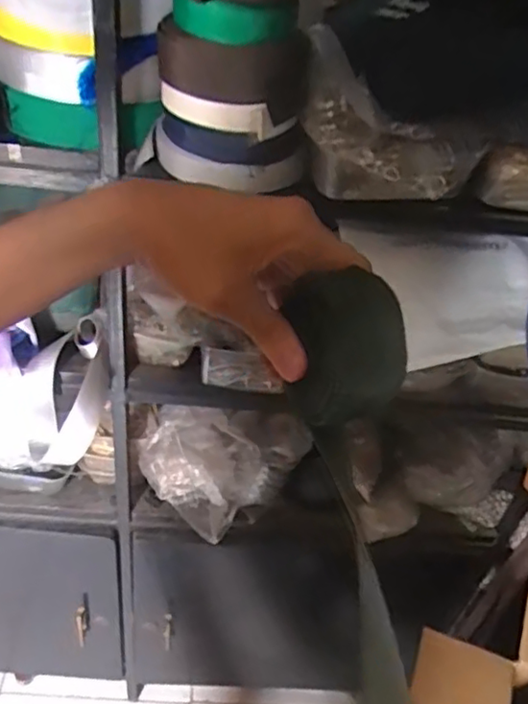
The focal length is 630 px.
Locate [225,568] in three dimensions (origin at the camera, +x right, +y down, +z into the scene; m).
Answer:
(-0.061, 0.340, 0.996)

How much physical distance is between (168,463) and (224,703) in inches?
29.49

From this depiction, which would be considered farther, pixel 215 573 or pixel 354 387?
pixel 215 573

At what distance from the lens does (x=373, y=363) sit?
0.896ft

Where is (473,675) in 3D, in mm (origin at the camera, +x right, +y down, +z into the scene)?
(243, 376, 742)

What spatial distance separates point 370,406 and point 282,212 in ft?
0.32

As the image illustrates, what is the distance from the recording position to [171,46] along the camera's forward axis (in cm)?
49.0

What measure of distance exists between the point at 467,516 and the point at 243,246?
76.5 cm

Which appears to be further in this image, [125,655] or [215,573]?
[125,655]

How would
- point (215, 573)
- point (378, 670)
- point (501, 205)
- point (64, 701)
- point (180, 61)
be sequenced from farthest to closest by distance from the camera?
point (64, 701) → point (215, 573) → point (501, 205) → point (180, 61) → point (378, 670)

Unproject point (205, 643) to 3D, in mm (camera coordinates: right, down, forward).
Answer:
(-105, 527, 1146)

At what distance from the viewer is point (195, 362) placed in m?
0.74

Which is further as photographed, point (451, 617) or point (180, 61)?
point (451, 617)

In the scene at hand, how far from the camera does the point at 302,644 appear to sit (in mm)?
1171

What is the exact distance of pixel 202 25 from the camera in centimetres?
46.7

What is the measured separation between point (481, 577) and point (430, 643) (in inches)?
11.14

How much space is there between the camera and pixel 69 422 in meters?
0.73

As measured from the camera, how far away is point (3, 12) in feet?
1.64

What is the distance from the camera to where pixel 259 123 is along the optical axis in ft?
1.65

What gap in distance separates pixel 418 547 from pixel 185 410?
423 mm

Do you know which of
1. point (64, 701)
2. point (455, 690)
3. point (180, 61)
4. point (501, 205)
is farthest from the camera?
point (64, 701)

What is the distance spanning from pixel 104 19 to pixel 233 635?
1008 mm

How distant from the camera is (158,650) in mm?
1145
